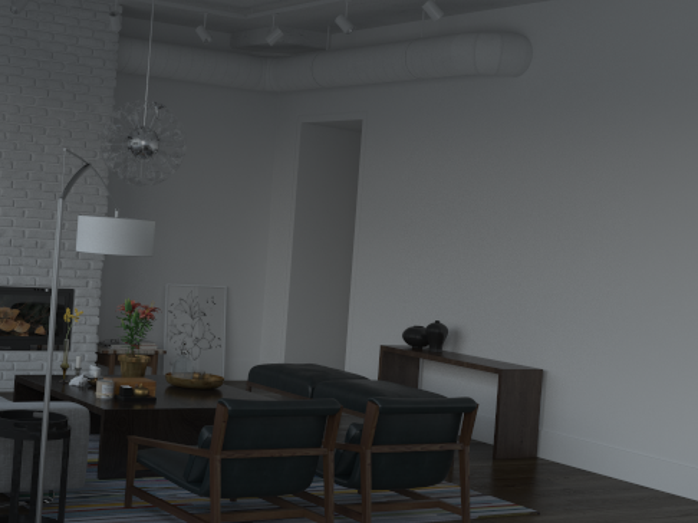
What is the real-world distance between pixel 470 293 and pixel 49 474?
448 centimetres

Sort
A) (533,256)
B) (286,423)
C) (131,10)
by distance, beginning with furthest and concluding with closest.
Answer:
1. (131,10)
2. (533,256)
3. (286,423)

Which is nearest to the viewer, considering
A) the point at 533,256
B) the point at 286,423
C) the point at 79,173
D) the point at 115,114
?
the point at 79,173

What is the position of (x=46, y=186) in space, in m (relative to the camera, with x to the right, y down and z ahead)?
(-2.44, -0.61, 10.09)

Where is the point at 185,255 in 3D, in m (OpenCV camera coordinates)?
(-1.49, -0.06, 11.57)

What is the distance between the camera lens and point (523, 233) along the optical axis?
9360 mm

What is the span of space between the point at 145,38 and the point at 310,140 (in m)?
1.80

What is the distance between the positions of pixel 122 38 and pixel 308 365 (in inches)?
131

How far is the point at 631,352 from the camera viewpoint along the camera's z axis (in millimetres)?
8523

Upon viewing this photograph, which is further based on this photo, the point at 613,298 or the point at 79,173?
the point at 613,298

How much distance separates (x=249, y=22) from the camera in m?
11.0

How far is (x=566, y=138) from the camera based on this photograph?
9.06 meters

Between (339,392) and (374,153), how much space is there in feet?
9.58

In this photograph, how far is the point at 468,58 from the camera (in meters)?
9.32

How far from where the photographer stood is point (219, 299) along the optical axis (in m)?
11.8

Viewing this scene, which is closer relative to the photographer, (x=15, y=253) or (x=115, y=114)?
(x=115, y=114)

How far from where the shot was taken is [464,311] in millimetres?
9830

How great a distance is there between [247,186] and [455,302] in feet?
9.35

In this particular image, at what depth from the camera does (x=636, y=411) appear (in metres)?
8.47

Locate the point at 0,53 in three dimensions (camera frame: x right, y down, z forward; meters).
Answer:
(-2.74, -1.64, 9.80)

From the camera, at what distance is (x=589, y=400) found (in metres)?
8.79

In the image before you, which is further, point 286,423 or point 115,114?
point 115,114

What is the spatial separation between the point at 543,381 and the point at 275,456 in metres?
3.66
